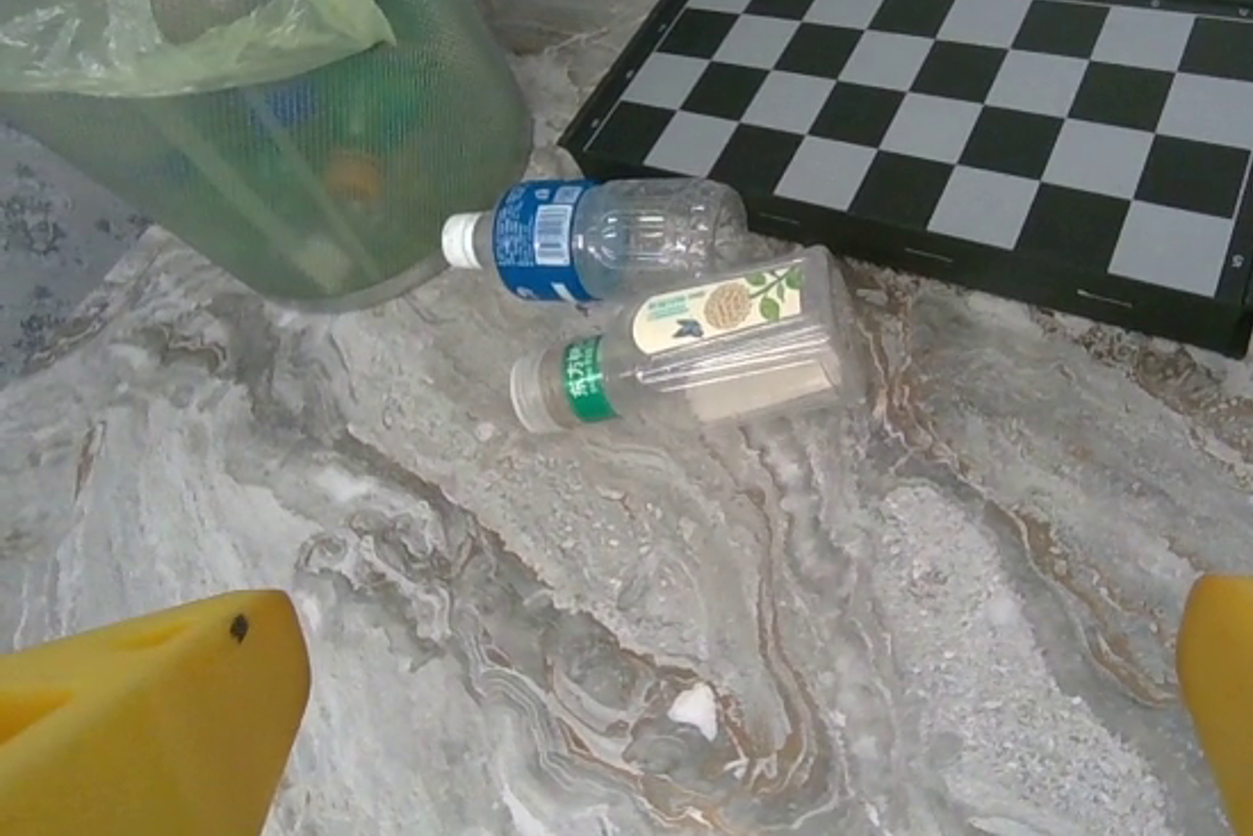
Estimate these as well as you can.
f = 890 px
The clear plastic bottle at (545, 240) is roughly 2.3 inches across.
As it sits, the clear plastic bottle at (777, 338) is 2.5 inches tall.
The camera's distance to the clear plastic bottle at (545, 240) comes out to 17.3 inches.
